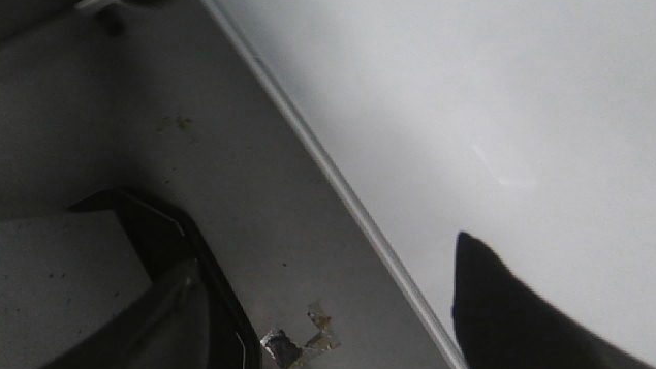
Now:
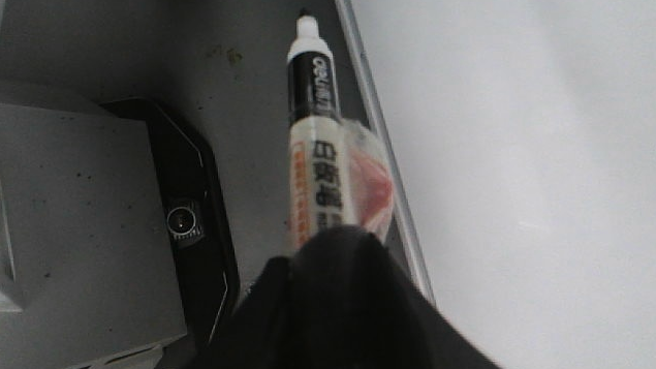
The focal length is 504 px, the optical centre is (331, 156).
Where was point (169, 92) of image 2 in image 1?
[132, 177]
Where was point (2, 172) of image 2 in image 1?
out of view
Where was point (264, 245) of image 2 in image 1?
[271, 292]
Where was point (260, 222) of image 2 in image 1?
[260, 271]
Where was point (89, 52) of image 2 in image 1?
[44, 166]
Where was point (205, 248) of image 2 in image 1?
[210, 313]
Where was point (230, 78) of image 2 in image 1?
[187, 143]
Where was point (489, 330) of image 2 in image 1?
hidden
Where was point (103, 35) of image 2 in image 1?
[53, 146]
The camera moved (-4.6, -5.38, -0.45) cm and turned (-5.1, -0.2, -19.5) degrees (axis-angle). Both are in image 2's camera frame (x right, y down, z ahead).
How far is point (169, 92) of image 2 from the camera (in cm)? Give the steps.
Match in image 1: (132, 177)
Lens distortion: small
Without the rotation = (132, 177) rotated by (5.1, 0.2, 19.5) degrees = (145, 65)
Shift in y = 65 - 92 = -27 px
Pixels from centre = 65 - 156 = -91 px
Depth = (focal length * move down - pixels from centre * move ahead) / shift = (504 * (-5.38) - (-91) * (-0.45)) / (-27) = (-2711.52 - 40.95) / (-27) = -2752.47 / (-27) = 101.9 cm
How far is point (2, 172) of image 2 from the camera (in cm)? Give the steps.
Match in image 1: out of view, so can't triangulate
Estimated depth: about 51.6 cm
